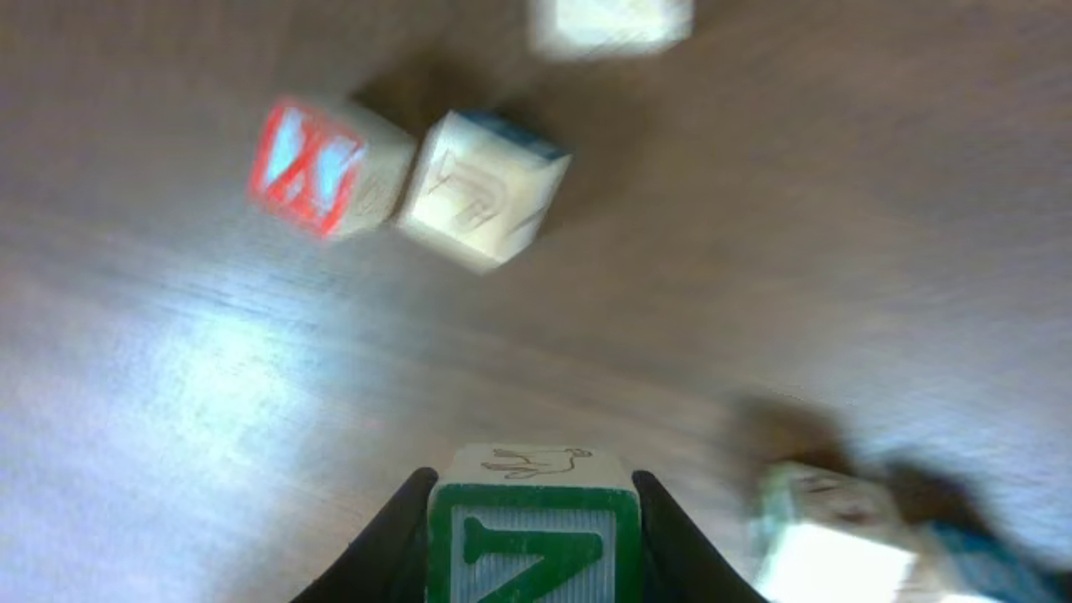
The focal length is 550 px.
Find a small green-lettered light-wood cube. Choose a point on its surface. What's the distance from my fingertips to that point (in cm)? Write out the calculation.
Where the fingertips would meet: pixel (530, 500), depth ~ 9.5 cm
Small green-lettered light-wood cube: pixel (533, 505), depth ~ 7.3 cm
Ahead = object depth - fingertip depth = 7.3 - 9.5 = -2.2 cm
Right of the fingertips ~ 0.0 cm
Down from the fingertips ~ -0.7 cm
Total distance = sqrt(ahead**2 + right**2 + down**2) = sqrt((-2.2)**2 + 0.0**2 + (-0.7)**2) = 2.3 cm
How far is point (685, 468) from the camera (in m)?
0.185
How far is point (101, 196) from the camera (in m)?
0.214
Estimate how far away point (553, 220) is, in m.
0.170
